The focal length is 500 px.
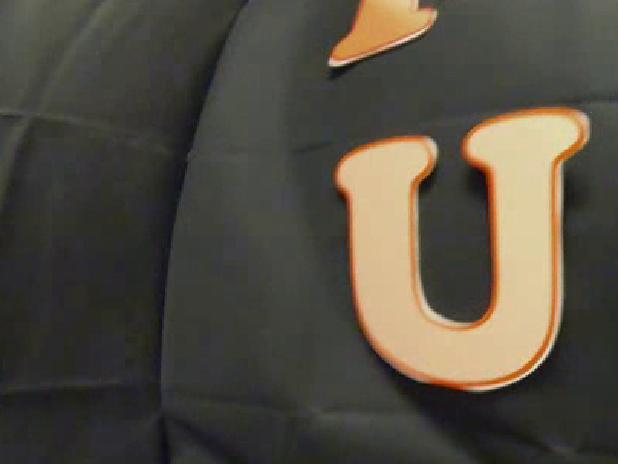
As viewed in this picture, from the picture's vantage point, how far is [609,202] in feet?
1.33

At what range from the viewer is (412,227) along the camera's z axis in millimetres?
579

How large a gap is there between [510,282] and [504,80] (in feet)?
0.90

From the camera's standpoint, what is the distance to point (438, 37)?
0.62 m

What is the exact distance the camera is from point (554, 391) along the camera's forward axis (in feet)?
1.41

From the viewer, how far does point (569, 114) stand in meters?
0.45

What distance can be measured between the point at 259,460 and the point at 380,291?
1.243 feet

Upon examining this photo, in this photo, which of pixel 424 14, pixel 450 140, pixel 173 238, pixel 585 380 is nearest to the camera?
pixel 585 380

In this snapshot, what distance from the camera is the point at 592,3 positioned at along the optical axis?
1.554ft

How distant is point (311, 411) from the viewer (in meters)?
0.67

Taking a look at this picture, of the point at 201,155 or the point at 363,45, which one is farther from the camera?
the point at 201,155

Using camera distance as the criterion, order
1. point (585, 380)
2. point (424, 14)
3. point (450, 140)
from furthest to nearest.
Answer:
point (424, 14), point (450, 140), point (585, 380)

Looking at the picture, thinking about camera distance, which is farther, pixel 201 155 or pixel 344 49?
pixel 201 155

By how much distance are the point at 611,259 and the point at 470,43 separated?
14.60 inches

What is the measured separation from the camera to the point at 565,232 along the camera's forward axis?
434 millimetres

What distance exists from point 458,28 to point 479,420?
0.57m

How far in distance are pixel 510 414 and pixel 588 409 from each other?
3.72 inches

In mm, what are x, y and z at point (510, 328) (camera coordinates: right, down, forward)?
(207, 113, 465)

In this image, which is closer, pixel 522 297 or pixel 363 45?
pixel 522 297

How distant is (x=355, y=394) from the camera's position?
2.076 feet

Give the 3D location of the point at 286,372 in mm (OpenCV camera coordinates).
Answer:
(-40, 223, 698)

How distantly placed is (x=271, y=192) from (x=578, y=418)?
570 mm

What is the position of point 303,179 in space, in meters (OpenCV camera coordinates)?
(-0.013, -0.087, 0.745)
